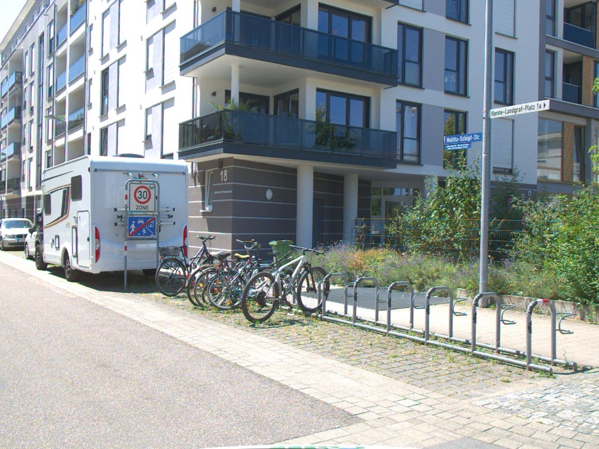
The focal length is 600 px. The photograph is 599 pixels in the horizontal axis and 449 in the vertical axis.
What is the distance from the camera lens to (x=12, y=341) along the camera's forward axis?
290 inches

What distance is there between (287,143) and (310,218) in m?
2.81

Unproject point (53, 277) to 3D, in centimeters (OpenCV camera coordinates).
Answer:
(-605, 125, 1473)

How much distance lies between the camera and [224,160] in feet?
63.8

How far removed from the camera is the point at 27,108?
47930 millimetres

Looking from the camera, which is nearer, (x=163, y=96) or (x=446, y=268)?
(x=446, y=268)

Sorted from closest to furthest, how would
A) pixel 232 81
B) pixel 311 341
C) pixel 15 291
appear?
pixel 311 341
pixel 15 291
pixel 232 81

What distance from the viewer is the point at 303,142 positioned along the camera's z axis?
19783 mm

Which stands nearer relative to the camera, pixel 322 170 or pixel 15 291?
pixel 15 291

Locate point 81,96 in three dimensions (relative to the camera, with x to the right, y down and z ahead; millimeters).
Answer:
(-13522, -7583, 37175)

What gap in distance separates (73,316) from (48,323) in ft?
2.12

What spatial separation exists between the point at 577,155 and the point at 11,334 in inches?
1215

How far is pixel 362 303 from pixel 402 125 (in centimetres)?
1364

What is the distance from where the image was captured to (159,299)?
432 inches

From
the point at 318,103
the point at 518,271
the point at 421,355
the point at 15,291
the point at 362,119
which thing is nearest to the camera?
the point at 421,355

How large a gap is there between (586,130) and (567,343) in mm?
27934

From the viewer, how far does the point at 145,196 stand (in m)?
13.0

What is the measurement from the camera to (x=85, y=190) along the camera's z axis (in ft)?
43.3

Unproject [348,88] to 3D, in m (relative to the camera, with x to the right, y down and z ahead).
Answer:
(1.77, -4.67, 21.76)

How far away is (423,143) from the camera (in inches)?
926

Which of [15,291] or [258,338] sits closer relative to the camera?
[258,338]

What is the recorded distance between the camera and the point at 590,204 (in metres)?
9.85

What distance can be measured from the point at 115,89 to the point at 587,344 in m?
26.3
